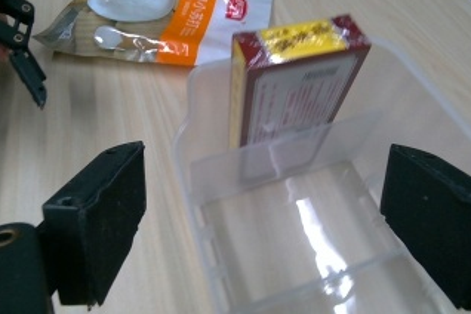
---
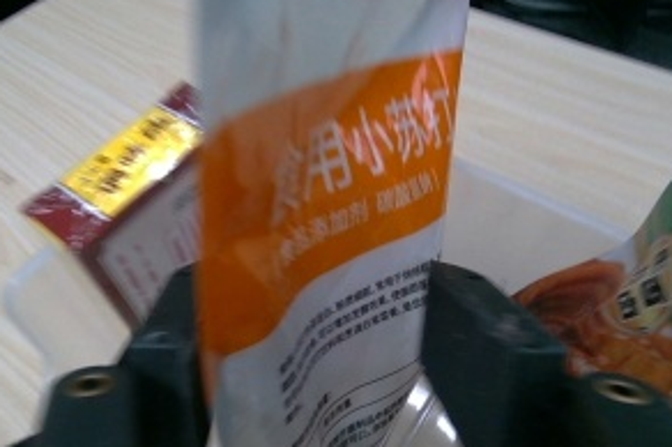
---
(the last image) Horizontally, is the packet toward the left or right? Right
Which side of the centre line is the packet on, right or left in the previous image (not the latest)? Left
